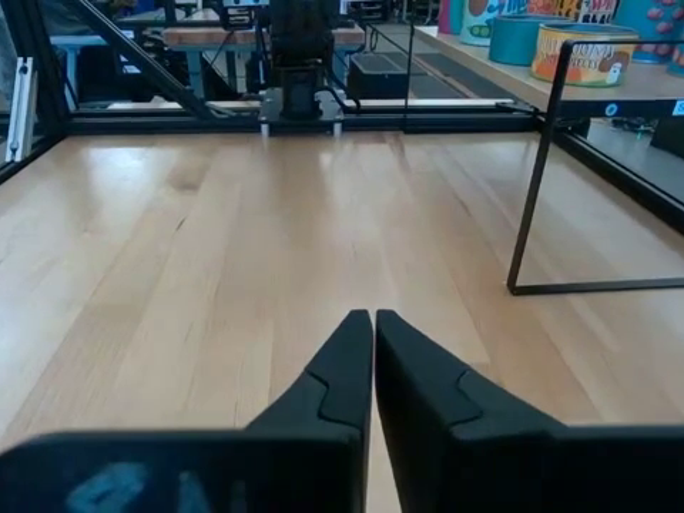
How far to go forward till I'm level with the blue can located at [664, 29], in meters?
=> ~0.319 m
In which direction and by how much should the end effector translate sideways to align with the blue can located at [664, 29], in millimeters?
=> 261 mm right
